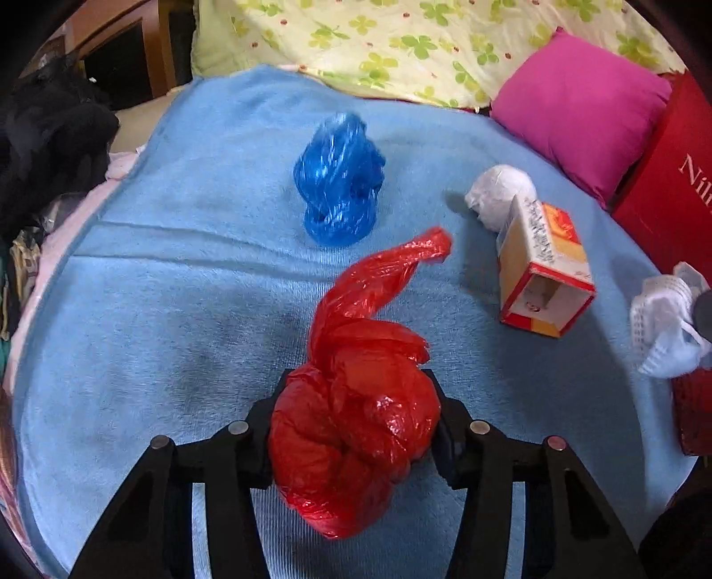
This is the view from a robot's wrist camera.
Are the camera and the white paper wad seen at 501,190 more than 9.5 cm apart? Yes or no? If something is missing from the image, reply none.
yes

How far back from the lens is the point at 387,280?
around 10.7 cm

Is the open orange-and-red carton seen at 540,266 nearer than 7 cm to the camera or not? Yes or no? If something is missing from the image, reply none.
no

Between the point at 440,142 and the point at 518,490, what's closest to the camera?
the point at 518,490

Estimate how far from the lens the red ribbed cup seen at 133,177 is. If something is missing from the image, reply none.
none

